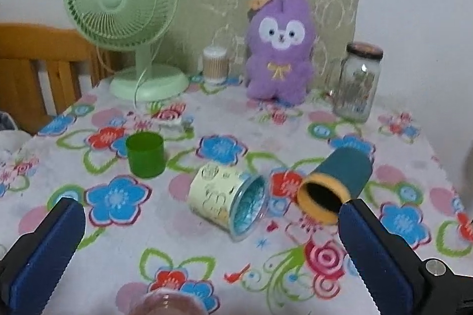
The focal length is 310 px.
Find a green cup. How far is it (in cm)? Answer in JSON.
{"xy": [151, 160], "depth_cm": 39.1}
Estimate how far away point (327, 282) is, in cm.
25.9
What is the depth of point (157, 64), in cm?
72.5
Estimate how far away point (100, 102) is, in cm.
59.6
